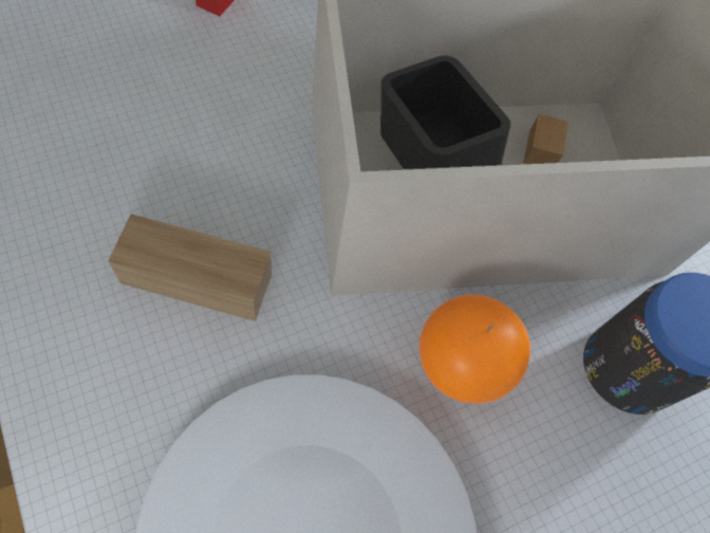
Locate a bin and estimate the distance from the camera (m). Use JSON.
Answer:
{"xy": [442, 117], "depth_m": 0.547}

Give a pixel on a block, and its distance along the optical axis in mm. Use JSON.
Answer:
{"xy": [191, 267], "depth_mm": 489}

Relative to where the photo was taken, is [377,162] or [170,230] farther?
[377,162]

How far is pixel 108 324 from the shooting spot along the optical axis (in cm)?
50.5

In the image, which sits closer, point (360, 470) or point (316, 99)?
point (360, 470)

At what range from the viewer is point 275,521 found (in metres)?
0.449

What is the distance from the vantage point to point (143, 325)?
1.665 ft

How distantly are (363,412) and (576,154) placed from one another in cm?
33.3

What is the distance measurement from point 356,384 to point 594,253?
217 millimetres

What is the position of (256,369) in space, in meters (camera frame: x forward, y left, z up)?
(0.501, 0.079, -0.082)

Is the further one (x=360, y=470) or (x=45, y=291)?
(x=45, y=291)

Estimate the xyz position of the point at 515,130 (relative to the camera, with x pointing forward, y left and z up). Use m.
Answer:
(0.631, -0.156, 0.133)

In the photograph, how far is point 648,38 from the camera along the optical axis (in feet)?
1.882

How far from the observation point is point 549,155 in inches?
23.47

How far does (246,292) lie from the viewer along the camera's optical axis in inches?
19.06

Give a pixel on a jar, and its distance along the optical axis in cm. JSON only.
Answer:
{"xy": [671, 344], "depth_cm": 42.5}

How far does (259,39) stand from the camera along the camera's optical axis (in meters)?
0.657

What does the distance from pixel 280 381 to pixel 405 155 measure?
0.658 ft

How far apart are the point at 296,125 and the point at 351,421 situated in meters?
0.291

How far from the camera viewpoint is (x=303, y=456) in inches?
18.57
